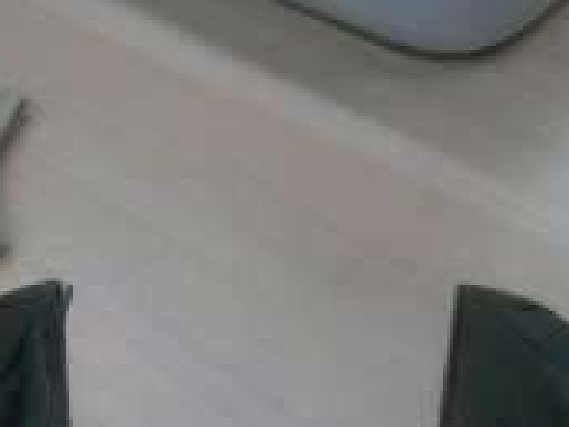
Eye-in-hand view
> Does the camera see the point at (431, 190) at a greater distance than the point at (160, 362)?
Yes.
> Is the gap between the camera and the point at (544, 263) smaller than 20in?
Yes.
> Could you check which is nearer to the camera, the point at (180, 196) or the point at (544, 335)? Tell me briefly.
That's the point at (544, 335).
